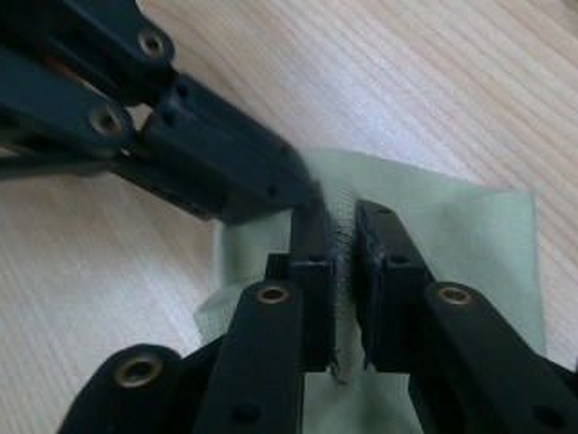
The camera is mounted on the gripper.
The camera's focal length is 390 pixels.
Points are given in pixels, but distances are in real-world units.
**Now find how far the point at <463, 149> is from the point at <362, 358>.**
3.0 inches.

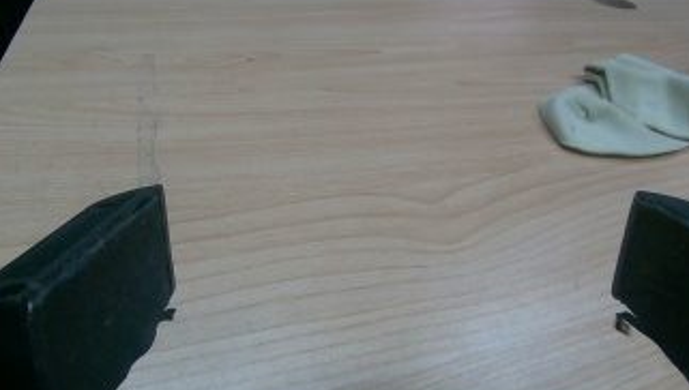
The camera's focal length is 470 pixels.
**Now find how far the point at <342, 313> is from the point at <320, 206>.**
2.2 inches.

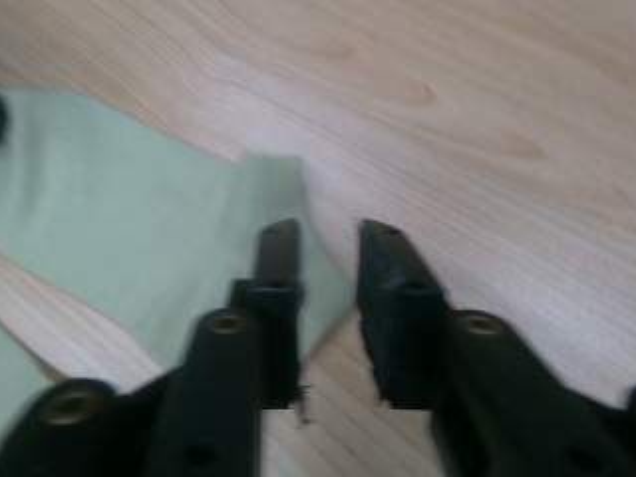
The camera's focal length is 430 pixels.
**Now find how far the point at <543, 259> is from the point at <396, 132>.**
3.0 inches.

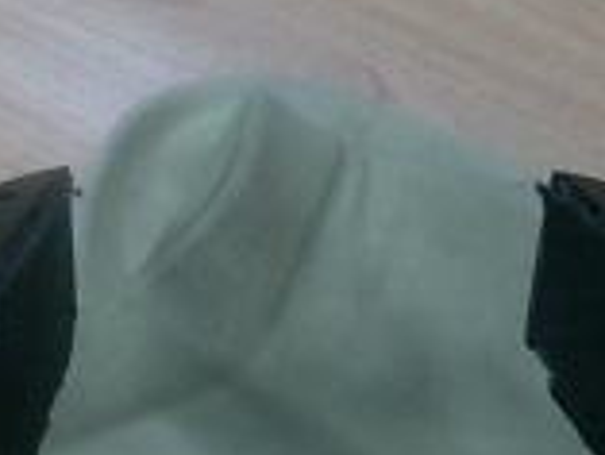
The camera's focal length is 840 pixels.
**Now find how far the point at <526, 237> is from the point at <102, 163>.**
3.0 inches.

